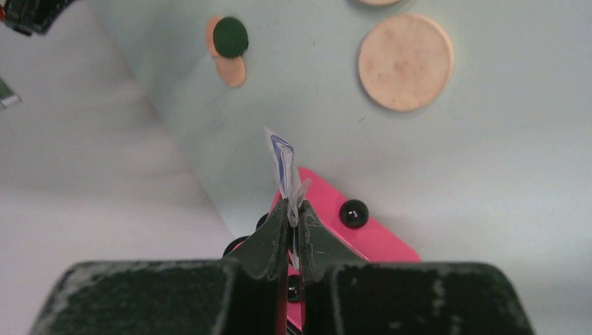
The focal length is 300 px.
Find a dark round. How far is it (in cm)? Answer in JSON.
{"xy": [354, 216], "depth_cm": 29.9}
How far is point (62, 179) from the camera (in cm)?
53.3
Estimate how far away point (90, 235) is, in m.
0.54
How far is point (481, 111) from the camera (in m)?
0.28
